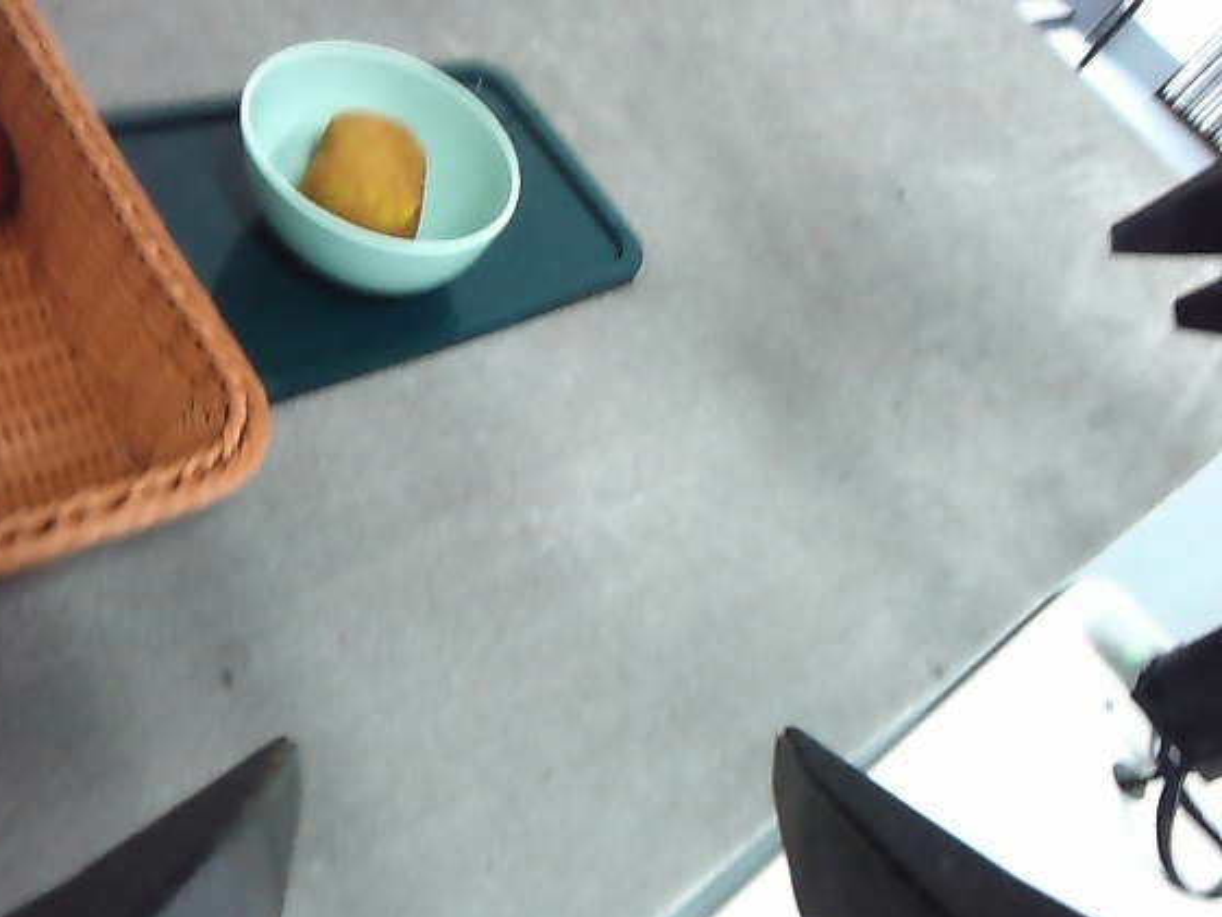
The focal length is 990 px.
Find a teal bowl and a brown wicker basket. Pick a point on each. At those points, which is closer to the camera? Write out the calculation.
Teal bowl: at (299, 86), depth: about 44.9 cm
Brown wicker basket: at (42, 390), depth: about 36.6 cm
Comparison: 36.6 < 44.9
Closer to the camera: brown wicker basket
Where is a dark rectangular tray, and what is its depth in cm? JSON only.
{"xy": [310, 332], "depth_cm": 43.4}
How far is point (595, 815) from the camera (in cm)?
37.1
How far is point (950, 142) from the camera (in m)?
0.738
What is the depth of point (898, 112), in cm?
73.3
